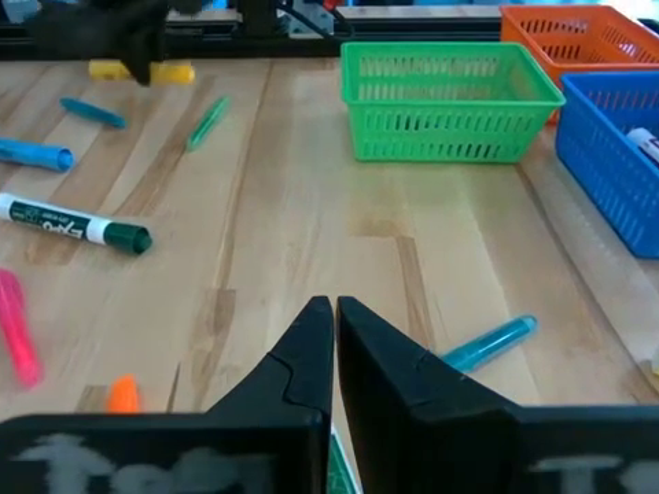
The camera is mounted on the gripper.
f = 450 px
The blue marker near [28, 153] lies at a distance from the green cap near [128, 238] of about 15cm.
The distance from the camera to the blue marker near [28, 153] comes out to 35cm.
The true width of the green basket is 15cm.
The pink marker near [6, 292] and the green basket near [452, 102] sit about 30cm from each other.
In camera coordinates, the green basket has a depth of 31cm.
